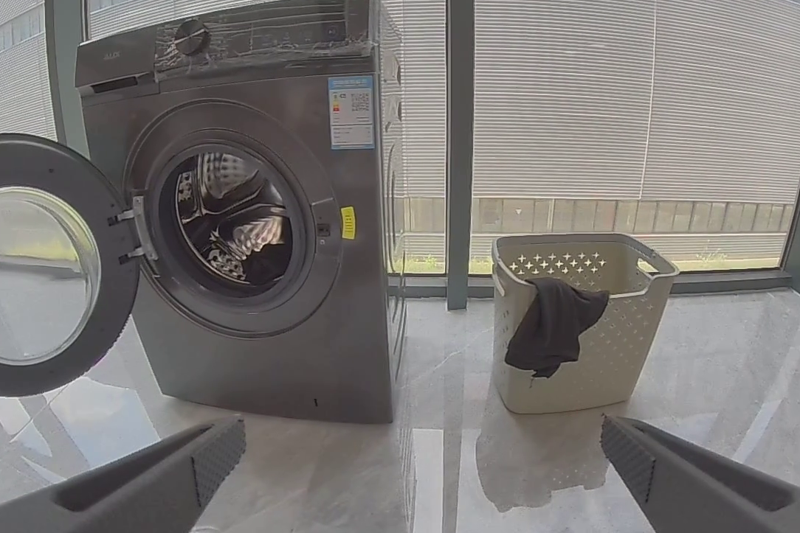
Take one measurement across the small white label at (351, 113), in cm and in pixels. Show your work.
Physical size ≈ 11.0 cm
Edges: (350, 76), (352, 148)
Size in pixels = √((352 − 350)² + (148 − 76)²) = 72 px
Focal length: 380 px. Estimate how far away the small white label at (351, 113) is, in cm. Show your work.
Depth = focal length × physical size ÷ size in pixels = 380 × 11.0 ÷ 72 = 58.1 cm
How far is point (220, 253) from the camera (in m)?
0.73
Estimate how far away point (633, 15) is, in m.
1.05
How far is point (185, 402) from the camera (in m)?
0.83
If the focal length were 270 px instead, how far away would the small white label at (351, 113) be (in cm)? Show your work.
Depth = focal length × physical size ÷ size in pixels = 270 × 11.0 ÷ 72 = 41.2 cm
